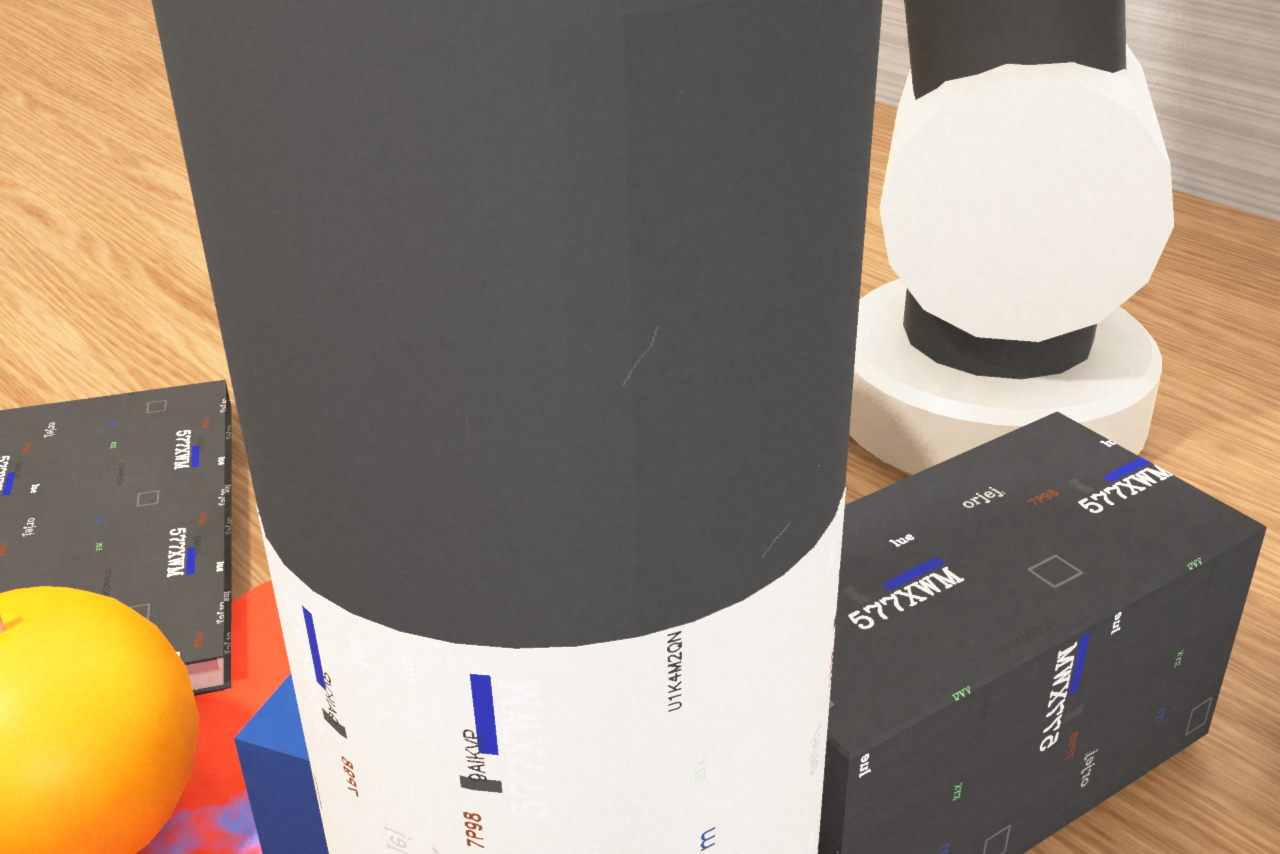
viewer distance to the spot at (104, 309): 0.595 m
3D distance between the box at (1022, 641) and the spot at (648, 229): 0.185 m
farther from viewpoint the box at (1022, 641) vs the spot at (640, 537): The box at (1022, 641)
depth to the spot at (506, 420): 0.149 m
depth to the spot at (619, 842): 0.188 m
the spot at (648, 229) range from camera: 0.140 m
lens-to-spot at (82, 842) distance: 0.299 m
line length the spot at (619, 842) to the spot at (640, 537): 0.052 m
